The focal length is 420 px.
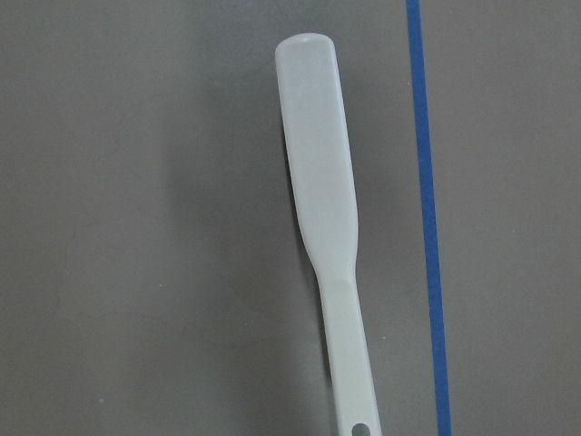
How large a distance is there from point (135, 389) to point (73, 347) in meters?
0.057

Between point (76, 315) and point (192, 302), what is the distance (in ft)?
0.292

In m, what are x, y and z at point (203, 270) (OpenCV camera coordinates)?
(-0.066, 0.040, 0.317)

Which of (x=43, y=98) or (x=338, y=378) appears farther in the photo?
(x=43, y=98)

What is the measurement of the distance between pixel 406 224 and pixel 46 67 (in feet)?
0.969

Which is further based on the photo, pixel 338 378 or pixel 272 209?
pixel 272 209

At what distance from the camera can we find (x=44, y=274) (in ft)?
1.043

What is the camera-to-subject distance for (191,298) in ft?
1.042

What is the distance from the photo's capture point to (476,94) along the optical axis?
0.314m

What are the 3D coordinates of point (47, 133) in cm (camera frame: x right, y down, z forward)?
(-18.4, -6.2, 31.6)

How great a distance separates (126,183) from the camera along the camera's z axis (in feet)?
1.038

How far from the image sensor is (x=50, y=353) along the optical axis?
0.319m

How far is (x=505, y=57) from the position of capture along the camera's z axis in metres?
0.314

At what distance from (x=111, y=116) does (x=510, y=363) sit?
35.5cm

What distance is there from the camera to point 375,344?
0.317 meters

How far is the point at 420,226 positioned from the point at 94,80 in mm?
268

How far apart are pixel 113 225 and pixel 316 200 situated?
6.30 inches

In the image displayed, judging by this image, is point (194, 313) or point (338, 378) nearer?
point (338, 378)

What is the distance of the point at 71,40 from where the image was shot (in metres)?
0.315

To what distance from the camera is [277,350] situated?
31.8 cm

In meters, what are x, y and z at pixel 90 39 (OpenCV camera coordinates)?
(-0.151, -0.133, 0.315)
